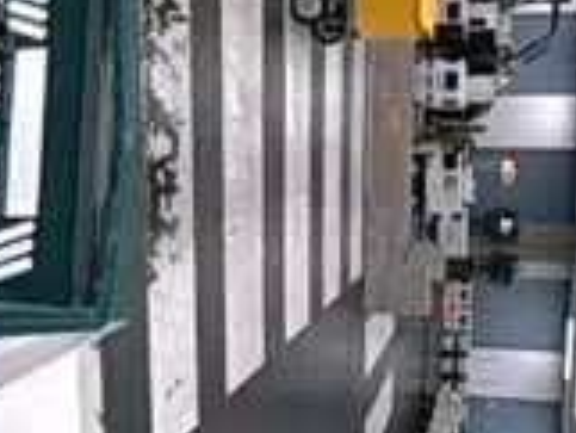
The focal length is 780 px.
Please report the distance between the lens and the point at (381, 370). Answer in a sentence. The camera is 7.71 m from the point at (381, 370).
How big is the depth gap between the point at (355, 295) and the point at (255, 363)? Tell me briefly. Close to 2.53 m.
In this photo, does the point at (377, 381) lie less than 10 m from the point the shot was taken from? yes
From where the camera is, is the point at (373, 134) the more distant one compared to the point at (262, 152)? yes
Quick sanity check: the point at (381, 159) more than 3.8 m out from the camera? yes
